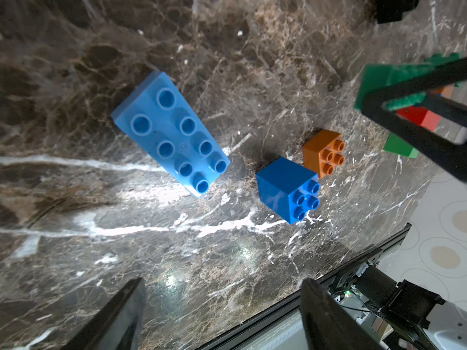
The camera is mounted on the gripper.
To bring the fingertips to the light blue oblong brick at (169, 135), the gripper must move 3 centimetres left, 6 centimetres up and 4 centimetres forward.
